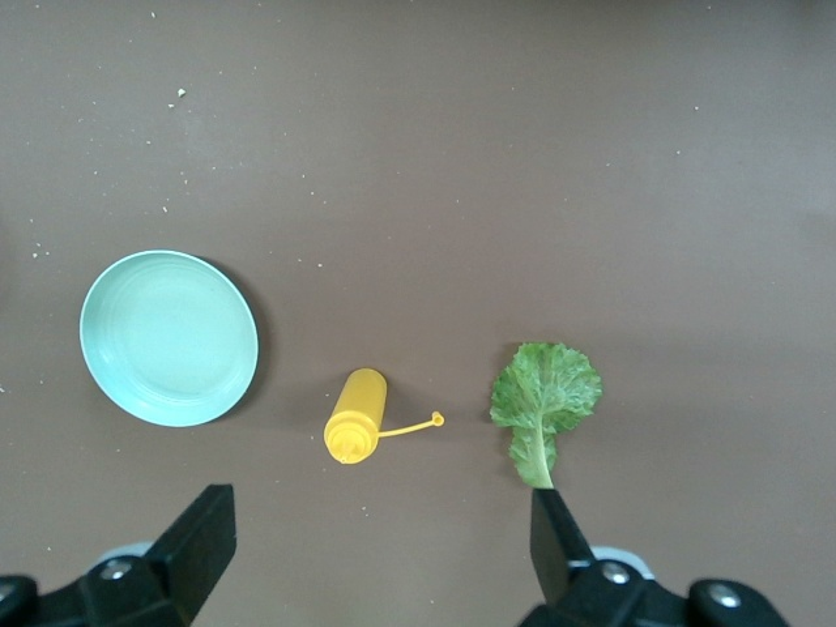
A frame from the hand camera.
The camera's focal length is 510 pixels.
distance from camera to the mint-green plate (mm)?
~570 millimeters.
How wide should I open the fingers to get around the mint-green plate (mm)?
~195 millimeters.
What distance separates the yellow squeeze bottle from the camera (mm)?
~425 millimeters.
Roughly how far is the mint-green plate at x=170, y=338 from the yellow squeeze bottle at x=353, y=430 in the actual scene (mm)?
~278 millimeters.
